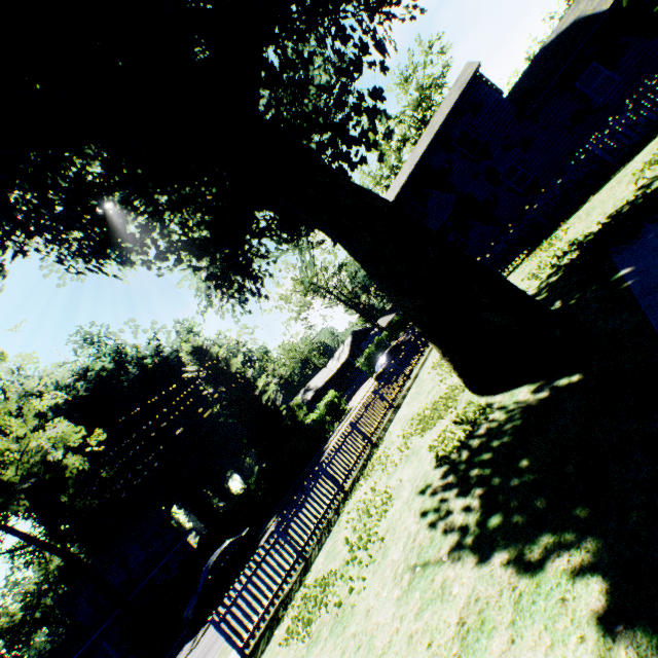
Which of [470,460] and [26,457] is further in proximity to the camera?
[26,457]

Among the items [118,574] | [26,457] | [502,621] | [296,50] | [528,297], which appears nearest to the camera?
[502,621]

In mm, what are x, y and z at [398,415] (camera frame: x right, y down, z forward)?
(2826, 3538, 13398)

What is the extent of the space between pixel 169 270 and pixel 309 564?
11.0m

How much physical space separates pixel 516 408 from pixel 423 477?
251 centimetres

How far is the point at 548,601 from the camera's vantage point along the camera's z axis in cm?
291

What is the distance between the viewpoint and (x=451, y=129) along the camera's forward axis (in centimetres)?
1992

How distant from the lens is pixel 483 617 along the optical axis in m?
3.35

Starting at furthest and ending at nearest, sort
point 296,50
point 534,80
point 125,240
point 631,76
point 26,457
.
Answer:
point 26,457 > point 534,80 > point 631,76 > point 296,50 > point 125,240

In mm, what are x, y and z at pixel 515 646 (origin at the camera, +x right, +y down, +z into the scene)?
(1631, 2772, 2875)

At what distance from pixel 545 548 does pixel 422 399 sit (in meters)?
8.85

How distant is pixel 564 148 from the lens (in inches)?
699

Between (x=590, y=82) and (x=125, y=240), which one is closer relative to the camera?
(x=125, y=240)

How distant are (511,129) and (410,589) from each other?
879 inches

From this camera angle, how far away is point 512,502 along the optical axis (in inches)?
166

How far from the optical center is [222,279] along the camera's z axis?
471 inches

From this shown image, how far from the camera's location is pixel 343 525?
29.9ft

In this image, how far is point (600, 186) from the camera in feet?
42.1

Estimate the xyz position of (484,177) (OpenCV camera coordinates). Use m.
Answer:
(9.52, -9.27, 20.11)

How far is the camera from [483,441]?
19.6 feet

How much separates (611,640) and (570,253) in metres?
9.91

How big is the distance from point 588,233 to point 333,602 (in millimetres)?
11359

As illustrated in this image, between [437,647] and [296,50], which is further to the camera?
[296,50]
